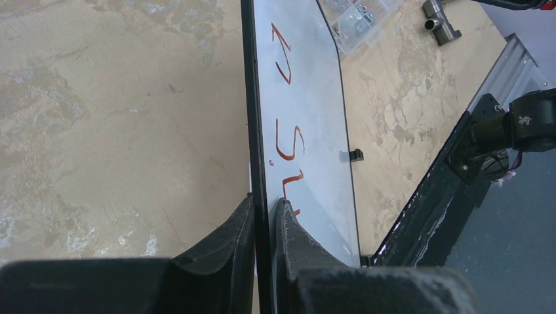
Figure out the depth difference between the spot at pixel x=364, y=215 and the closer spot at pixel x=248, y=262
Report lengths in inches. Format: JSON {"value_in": 12.8}
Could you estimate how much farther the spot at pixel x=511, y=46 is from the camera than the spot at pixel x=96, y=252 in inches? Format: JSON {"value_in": 12.9}
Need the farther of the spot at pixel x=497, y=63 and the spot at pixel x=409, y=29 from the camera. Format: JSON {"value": "spot at pixel x=497, y=63"}
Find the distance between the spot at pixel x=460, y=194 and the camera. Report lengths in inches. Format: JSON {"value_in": 19.7}
